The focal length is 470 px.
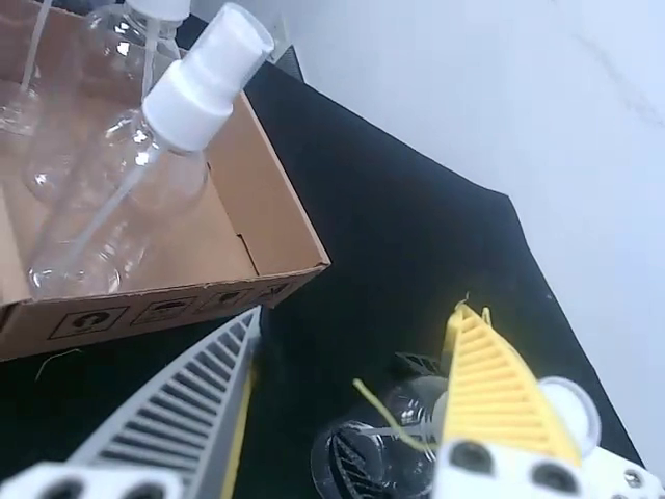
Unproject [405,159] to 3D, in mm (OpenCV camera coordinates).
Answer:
(111, -113, 613)

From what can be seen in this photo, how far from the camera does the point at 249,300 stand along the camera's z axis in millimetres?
271

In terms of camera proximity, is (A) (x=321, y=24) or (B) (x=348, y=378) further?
(A) (x=321, y=24)

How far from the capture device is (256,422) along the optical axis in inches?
9.78

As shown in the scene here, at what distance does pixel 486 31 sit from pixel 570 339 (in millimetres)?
480

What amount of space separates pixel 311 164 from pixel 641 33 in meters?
0.484

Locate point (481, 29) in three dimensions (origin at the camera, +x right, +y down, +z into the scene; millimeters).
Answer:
(255, -343, 750)

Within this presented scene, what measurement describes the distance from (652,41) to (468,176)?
292 millimetres

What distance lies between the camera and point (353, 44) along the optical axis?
3.059 feet

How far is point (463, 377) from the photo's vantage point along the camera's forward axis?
101 mm

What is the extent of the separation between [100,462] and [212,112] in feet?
0.368

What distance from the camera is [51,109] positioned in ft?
0.887

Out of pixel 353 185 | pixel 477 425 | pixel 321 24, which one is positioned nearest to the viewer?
pixel 477 425

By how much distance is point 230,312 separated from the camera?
10.76 inches

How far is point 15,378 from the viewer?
191mm

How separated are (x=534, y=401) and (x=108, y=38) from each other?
201mm

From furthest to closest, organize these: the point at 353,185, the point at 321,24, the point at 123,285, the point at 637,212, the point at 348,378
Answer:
the point at 321,24, the point at 637,212, the point at 353,185, the point at 348,378, the point at 123,285

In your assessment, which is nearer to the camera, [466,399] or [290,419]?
[466,399]

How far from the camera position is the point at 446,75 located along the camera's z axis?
31.33 inches

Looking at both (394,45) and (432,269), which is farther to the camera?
(394,45)

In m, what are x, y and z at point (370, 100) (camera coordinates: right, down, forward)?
(0.096, -0.279, 0.901)

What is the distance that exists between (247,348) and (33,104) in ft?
0.758

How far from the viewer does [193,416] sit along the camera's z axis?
91mm
